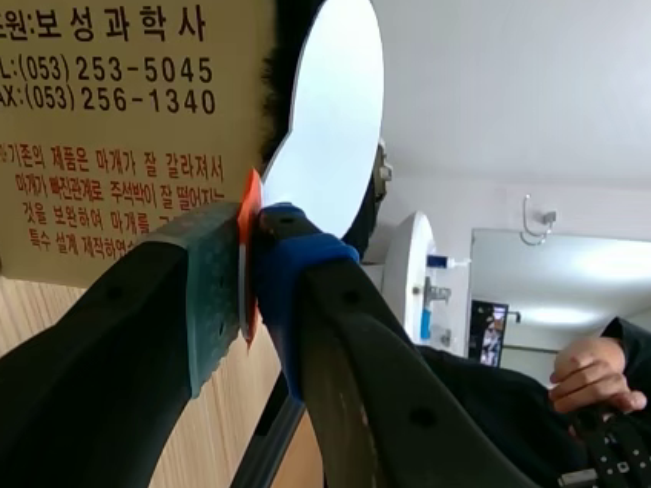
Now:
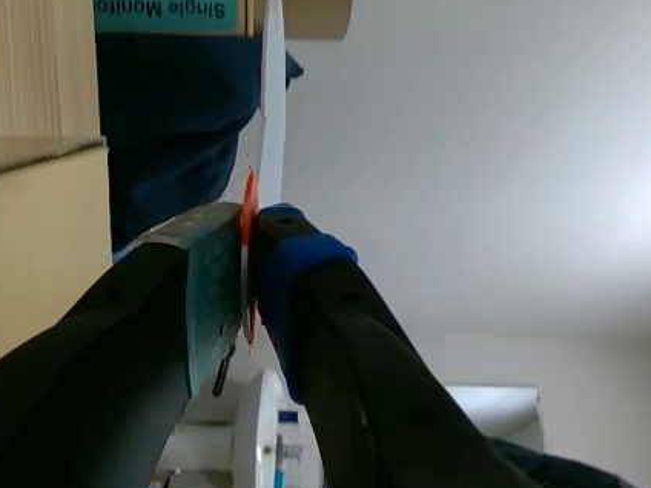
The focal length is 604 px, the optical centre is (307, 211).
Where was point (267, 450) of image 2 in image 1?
[416, 291]
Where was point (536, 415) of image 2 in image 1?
out of view
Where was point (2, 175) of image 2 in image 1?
out of view
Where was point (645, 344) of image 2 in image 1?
out of view
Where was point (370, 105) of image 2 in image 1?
out of view
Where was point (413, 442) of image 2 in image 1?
on the gripper
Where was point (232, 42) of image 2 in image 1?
out of view
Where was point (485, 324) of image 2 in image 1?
out of view
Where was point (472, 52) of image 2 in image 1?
out of view
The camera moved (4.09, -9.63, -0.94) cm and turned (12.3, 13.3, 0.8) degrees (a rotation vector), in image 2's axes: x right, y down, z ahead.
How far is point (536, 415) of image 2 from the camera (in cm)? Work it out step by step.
In image 1: out of view, so can't triangulate
Estimated depth: about 237.6 cm
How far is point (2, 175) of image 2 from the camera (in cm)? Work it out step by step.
In image 1: out of view, so can't triangulate
Estimated depth: about 15.5 cm
